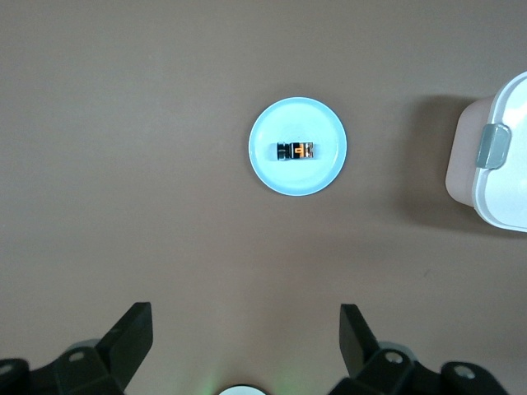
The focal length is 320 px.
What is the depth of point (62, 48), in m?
0.60
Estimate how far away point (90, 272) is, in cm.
67.1
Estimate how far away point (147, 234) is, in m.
0.66
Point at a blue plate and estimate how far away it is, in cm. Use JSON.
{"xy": [295, 119], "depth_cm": 61.0}
